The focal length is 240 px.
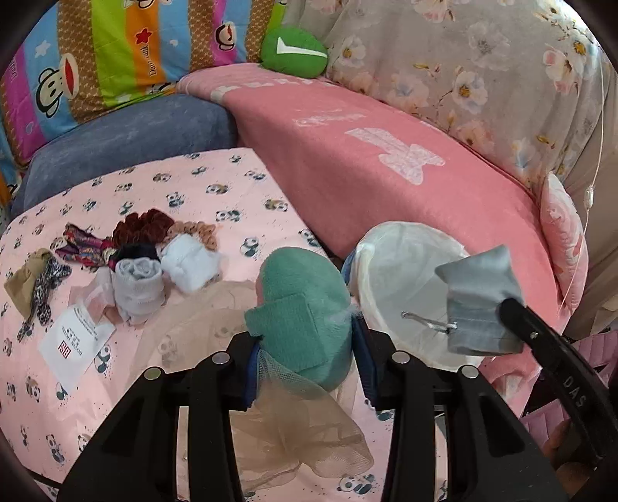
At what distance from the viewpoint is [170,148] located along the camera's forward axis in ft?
1.831

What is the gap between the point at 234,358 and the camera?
0.261 feet

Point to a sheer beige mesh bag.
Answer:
(294,436)

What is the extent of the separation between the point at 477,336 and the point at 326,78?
1357 mm

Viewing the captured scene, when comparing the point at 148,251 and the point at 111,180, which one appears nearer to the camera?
the point at 148,251

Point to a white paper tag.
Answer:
(75, 344)

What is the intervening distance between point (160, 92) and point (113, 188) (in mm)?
736

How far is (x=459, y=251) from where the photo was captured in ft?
1.182

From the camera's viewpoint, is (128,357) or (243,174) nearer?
(128,357)

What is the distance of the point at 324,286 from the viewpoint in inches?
4.24

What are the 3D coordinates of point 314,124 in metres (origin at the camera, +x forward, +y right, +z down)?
(0.505, 0.010, -0.299)

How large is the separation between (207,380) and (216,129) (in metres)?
0.775

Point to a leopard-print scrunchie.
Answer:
(41, 288)

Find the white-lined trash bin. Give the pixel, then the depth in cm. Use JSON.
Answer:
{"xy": [390, 247], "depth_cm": 39.2}

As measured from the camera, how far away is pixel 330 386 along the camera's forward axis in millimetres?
98

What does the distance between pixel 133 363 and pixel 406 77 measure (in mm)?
1213

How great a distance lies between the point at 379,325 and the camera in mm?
242

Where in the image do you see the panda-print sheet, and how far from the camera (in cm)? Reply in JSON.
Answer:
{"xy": [216, 193], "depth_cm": 34.7}

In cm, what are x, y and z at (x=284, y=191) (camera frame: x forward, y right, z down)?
(62.4, -6.9, -16.0)

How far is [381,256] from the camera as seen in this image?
40.1 centimetres

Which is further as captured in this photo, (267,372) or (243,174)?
(243,174)

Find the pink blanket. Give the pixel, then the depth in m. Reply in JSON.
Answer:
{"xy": [386, 174], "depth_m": 0.427}

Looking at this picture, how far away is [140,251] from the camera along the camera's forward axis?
203 mm
